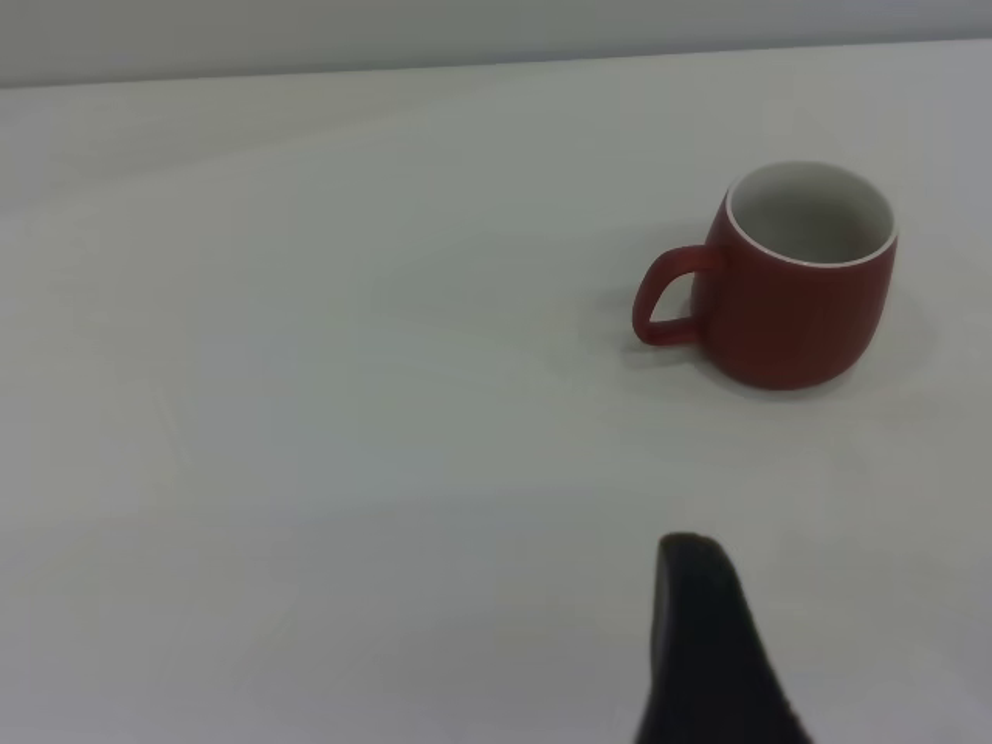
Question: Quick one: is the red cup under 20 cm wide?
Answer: Yes

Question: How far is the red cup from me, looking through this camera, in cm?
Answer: Roughly 42.9 cm

